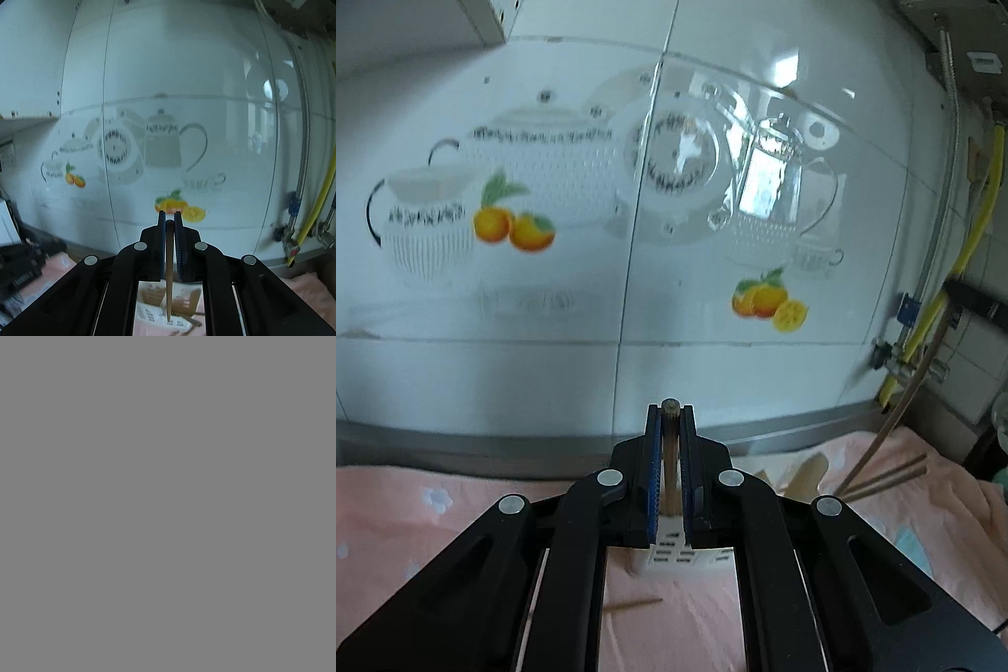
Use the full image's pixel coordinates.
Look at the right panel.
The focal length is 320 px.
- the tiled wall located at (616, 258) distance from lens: 24 cm.
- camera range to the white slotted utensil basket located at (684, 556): 25 cm.
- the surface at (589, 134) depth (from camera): 19 cm.
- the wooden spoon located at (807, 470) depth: 30 cm.
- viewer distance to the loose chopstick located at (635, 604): 24 cm.
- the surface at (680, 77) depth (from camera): 19 cm.
